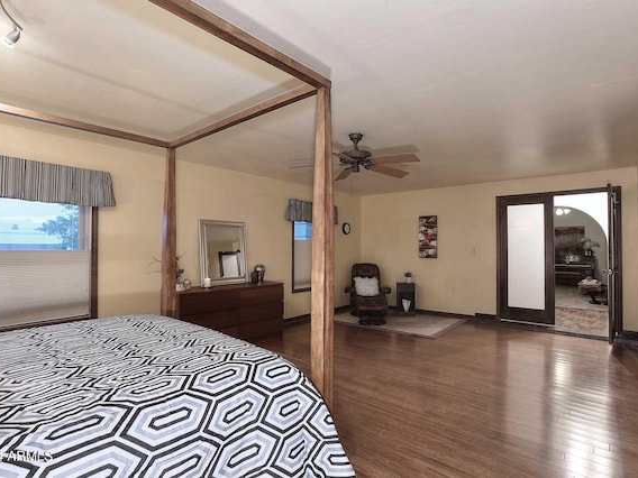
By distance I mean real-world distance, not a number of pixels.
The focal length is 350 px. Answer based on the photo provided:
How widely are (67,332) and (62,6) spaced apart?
1.85 metres

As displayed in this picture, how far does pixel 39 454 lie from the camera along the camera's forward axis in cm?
107

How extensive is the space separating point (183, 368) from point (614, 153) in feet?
16.6

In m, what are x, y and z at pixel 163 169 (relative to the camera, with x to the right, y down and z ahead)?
(-1.93, -0.86, 4.38)

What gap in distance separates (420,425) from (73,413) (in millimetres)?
2209

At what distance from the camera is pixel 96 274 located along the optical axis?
3.79m

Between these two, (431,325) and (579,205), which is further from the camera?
(579,205)

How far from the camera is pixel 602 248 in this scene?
890 cm

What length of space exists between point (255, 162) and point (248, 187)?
2.57 ft

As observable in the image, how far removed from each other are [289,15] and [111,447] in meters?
1.93

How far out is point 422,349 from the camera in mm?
4418

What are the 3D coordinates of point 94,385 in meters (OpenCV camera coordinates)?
(-0.90, 0.59, 1.42)

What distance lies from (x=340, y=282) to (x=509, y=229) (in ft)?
10.7

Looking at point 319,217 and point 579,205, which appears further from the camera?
point 579,205

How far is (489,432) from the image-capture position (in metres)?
2.43

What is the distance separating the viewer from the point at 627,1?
1.53 metres

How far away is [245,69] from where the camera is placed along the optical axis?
7.45ft

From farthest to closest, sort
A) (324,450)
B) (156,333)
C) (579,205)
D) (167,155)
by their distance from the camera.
(579,205)
(167,155)
(156,333)
(324,450)

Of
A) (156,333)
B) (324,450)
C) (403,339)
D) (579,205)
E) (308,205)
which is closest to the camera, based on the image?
(324,450)

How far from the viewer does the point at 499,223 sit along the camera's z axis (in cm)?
584

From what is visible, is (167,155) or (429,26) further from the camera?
(167,155)

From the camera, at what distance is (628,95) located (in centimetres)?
249

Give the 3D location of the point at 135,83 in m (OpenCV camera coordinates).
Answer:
(-1.28, -1.08, 2.46)
